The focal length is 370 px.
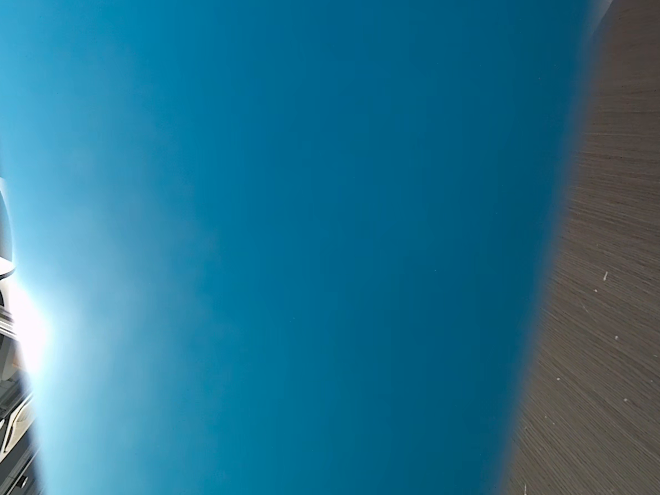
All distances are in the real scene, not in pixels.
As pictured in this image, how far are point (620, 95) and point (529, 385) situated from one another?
36.7 centimetres

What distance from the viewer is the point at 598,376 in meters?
0.47

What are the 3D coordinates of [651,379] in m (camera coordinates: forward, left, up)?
(0.426, -0.284, -0.109)

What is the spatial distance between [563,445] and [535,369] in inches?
3.30

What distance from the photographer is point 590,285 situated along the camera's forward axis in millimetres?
511

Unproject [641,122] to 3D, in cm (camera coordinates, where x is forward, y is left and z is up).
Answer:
(53.0, -35.8, 14.3)

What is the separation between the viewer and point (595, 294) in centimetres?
50.2

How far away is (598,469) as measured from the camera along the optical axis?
436mm

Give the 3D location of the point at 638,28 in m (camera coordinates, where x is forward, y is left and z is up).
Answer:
(0.587, -0.399, 0.277)

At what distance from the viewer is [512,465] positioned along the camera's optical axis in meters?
0.51

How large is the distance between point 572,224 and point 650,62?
20.6cm

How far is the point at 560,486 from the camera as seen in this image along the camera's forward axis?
18.10 inches

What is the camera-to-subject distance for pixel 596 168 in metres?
0.56

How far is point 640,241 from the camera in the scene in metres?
0.48

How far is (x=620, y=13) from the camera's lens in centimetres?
62.6

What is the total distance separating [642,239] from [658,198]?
0.144 feet
